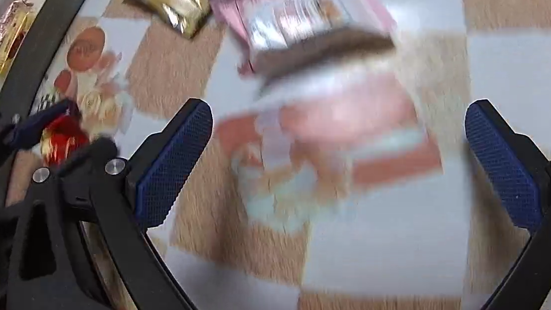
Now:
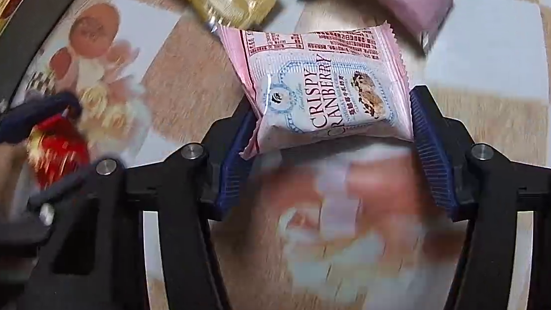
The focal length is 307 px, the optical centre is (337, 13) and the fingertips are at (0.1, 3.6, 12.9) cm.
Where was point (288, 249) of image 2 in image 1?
[240, 184]
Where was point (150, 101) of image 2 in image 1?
[132, 90]
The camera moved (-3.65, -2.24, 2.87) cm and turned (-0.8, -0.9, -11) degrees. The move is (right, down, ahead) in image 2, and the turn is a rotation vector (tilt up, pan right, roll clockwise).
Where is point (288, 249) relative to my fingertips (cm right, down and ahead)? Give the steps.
Same point in image 1: (240, 184)
Lens distortion: too large to triangulate
Depth by eye ≈ 8.8 cm
Right of the camera ≈ -1.8 cm
Down from the camera ≈ 8.8 cm
From the fingertips = (right, down, depth) - fingertips = (-1.8, 8.8, 8.8) - (0.1, 3.6, 12.9) = (-1.9, 5.2, -4.1) cm
If I closed now, would that point be between the fingertips? no
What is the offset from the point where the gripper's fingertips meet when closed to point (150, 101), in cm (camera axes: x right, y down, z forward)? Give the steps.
Same point in image 1: (132, 90)
Lens distortion: too large to triangulate
Depth by eye ≈ 12.3 cm
Right of the camera ≈ -9.0 cm
Down from the camera ≈ 4.2 cm
From the fingertips = (right, down, depth) - fingertips = (-9.0, 4.2, 12.3) - (0.1, 3.6, 12.9) = (-9.1, 0.6, -0.6) cm
If I closed now, would that point be between the fingertips? no
